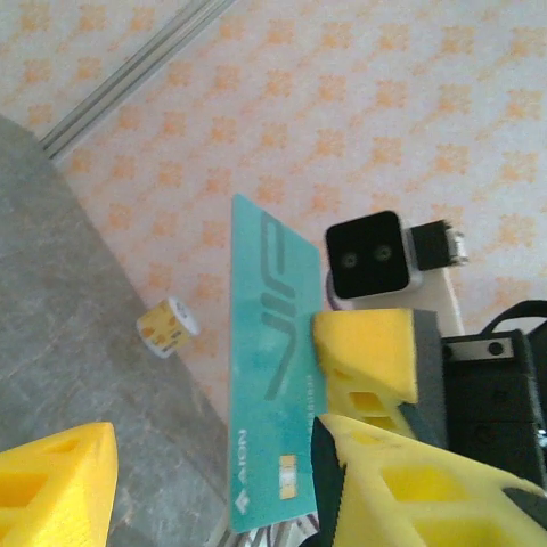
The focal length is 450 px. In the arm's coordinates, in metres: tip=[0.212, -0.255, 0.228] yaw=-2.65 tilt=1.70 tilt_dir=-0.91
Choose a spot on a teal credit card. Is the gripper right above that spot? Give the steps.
Teal credit card: at (278, 382)
Spot straight below the gripper: left of the image
Offset right in the image ≈ 0.015 m
Offset up in the image ≈ 0.039 m
Image right, in the arm's axes = (cos(yaw), sin(yaw)) = (cos(-2.65), sin(-2.65)) = (-0.882, -0.472)
Image up, in the arm's axes = (-sin(yaw), cos(yaw)) = (0.472, -0.882)
Move = offset right × image right + offset up × image up = 0.015 × (-0.882, -0.472) + 0.039 × (0.472, -0.882) = (0.005, -0.041) m
New position = tip + move = (0.212, -0.255) + (0.005, -0.041) = (0.217, -0.296) m
Distance to move = √(0.005² + (-0.041)²) = 0.041 m
Lined up (within 0.02 m)? 0.041 ≥ 0.02, so no
